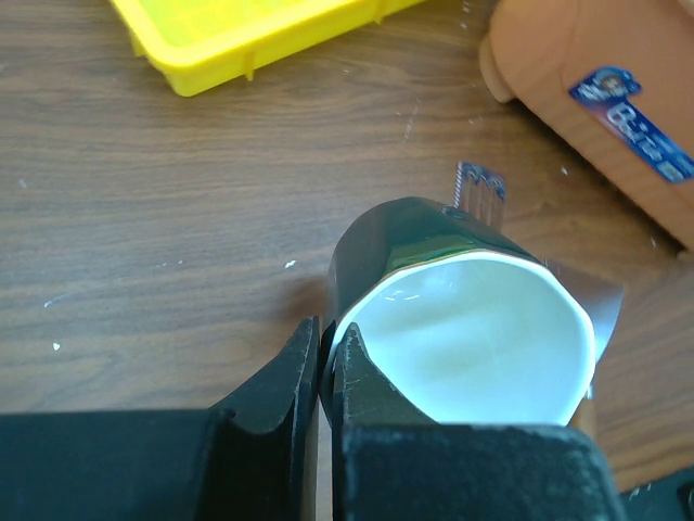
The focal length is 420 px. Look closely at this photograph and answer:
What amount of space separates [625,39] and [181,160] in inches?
11.94

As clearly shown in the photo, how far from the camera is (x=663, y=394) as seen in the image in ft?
1.26

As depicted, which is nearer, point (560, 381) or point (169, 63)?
point (560, 381)

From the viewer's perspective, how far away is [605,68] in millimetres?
292

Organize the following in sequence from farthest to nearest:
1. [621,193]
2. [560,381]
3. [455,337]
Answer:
[621,193]
[455,337]
[560,381]

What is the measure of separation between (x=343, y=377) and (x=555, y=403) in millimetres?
81

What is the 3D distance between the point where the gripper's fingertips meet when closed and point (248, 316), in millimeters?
151

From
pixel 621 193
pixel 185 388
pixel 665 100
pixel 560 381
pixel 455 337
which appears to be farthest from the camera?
pixel 621 193

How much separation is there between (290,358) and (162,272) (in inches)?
7.87

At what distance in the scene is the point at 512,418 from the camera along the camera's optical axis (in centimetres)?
14.3

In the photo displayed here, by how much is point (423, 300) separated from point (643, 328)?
322 millimetres

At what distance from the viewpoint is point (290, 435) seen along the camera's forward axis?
6.1 centimetres

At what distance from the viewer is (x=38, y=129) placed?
0.27m

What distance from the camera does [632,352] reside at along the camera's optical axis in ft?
1.25

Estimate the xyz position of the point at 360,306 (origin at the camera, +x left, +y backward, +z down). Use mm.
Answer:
(-2, -117, 12)

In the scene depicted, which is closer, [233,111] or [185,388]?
[185,388]

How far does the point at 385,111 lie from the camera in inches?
13.66

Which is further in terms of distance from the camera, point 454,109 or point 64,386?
point 454,109

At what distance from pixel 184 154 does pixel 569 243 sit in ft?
1.09

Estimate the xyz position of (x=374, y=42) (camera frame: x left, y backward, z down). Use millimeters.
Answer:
(-18, -356, -187)

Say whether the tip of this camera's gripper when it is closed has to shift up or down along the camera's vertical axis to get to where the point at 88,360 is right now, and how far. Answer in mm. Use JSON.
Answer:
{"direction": "down", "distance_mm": 34}

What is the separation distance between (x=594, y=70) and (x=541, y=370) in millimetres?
257

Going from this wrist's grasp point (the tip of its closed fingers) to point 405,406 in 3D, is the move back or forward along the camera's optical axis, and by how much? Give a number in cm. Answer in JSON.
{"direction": "back", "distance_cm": 6.8}

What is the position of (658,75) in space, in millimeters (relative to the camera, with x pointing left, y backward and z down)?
(-201, -275, -124)

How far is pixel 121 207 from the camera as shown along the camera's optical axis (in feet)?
0.90

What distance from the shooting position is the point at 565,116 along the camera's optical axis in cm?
34.6

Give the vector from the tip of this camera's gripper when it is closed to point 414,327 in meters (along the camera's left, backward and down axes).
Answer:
(-0.034, -0.031, 0.002)
